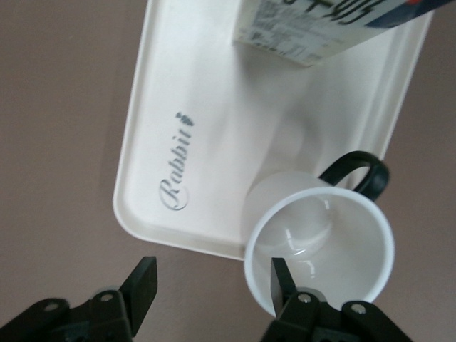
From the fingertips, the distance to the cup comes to 0.14 m.
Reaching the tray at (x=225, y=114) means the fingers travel 0.01 m to the right, 0.11 m up and 0.08 m forward.
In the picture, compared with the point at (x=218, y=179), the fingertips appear lower.
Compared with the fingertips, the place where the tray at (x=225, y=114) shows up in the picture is higher.
